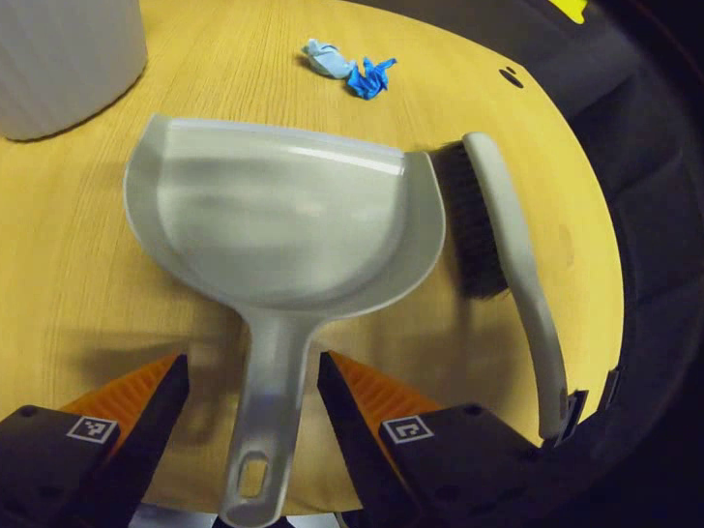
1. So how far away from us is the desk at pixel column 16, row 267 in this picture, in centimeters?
12.0
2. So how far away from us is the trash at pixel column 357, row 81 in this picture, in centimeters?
25.9
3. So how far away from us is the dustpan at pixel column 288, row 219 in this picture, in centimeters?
19.7
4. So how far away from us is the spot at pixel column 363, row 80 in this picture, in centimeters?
25.5
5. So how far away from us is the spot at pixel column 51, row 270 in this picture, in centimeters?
13.3
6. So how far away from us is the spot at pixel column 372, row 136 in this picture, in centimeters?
25.6
